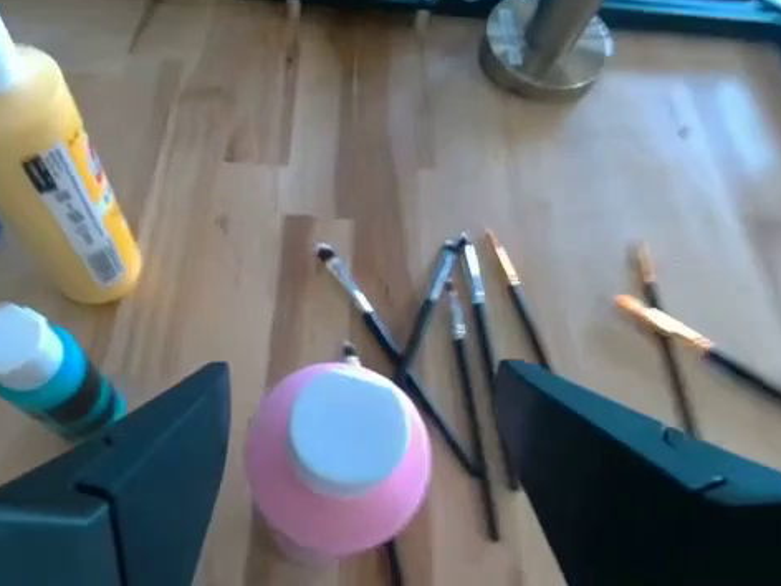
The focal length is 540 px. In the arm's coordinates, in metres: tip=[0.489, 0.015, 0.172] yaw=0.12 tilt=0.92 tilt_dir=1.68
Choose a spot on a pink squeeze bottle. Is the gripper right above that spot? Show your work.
Pink squeeze bottle: at (338, 446)
Where the gripper would land: (369, 403)
Gap right in the picture: about -0.007 m
Gap up in the picture: about -0.009 m
Picture right, in the arm's axes = (cos(yaw), sin(yaw)) = (cos(0.12), sin(0.12)) = (0.993, 0.120)
Picture up, in the arm's axes = (-sin(yaw), cos(yaw)) = (-0.120, 0.993)
Move = gap right * picture right + gap up * picture up = -0.007 * (0.993, 0.120) + (-0.009) * (-0.120, 0.993) = (-0.006, -0.010) m
New position = tip + move = (0.489, 0.015) + (-0.006, -0.010) = (0.483, 0.005) m
Length of the move = sqrt((-0.006)^2 + (-0.010)^2) = 0.012 m
Lined up (within 0.02 m)? 0.012 < 0.02, so yes
